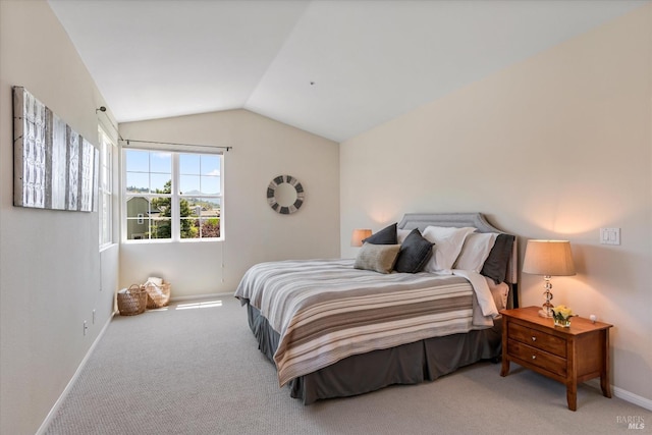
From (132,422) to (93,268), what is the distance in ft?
5.58

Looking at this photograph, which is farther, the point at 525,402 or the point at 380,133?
the point at 380,133

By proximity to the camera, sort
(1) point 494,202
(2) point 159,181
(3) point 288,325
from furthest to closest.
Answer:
(2) point 159,181 → (1) point 494,202 → (3) point 288,325

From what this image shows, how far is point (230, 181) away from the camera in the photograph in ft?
17.9

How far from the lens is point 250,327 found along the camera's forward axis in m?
3.79

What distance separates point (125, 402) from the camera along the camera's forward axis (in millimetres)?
2326

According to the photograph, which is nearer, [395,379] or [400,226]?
[395,379]

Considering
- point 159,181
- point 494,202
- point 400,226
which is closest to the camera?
point 494,202

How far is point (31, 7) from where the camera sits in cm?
193

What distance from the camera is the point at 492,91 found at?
333 cm

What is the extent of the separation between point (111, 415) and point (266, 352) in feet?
3.95

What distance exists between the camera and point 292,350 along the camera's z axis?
218 centimetres

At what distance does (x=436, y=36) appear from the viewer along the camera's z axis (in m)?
2.93

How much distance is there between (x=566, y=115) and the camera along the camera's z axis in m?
2.71

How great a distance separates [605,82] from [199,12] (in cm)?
305

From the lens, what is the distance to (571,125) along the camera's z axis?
8.79 feet

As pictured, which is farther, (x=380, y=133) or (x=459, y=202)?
(x=380, y=133)

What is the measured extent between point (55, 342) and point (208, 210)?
3350mm

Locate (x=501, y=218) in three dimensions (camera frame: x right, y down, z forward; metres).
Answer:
(1.66, 0.01, 3.25)

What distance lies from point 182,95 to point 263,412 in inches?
148

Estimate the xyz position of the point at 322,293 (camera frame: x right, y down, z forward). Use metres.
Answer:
(-0.02, 0.53, 2.36)

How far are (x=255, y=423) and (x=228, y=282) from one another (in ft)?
11.7

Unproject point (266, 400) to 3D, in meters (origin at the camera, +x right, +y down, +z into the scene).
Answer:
(-0.41, 1.25, 2.34)
